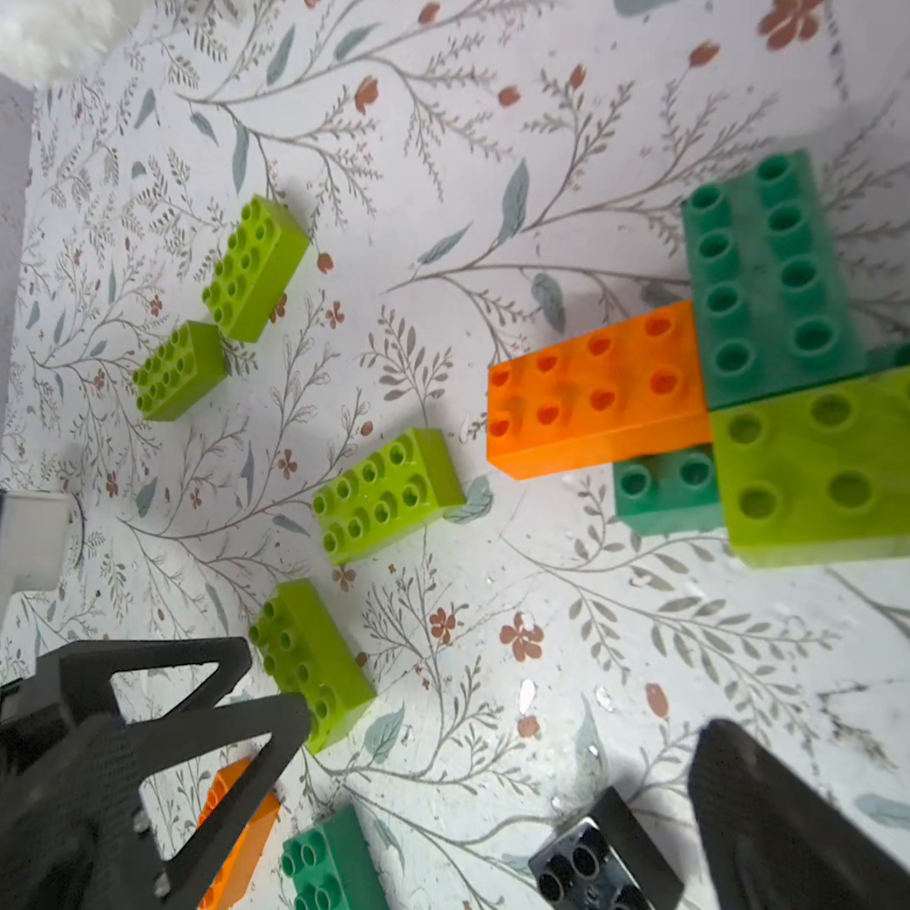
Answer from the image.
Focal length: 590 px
To get the orange brick at pixel (602,399) sliding away from the lime green brick at pixel (393,493), which side of it do I hit, left or right, camera view? Answer: left
If the orange brick at pixel (602,399) and the lime green brick at pixel (393,493) were packed into a tray keeping their left-to-right order from the photo, which end would the lime green brick at pixel (393,493) go in, right or left? Answer: left
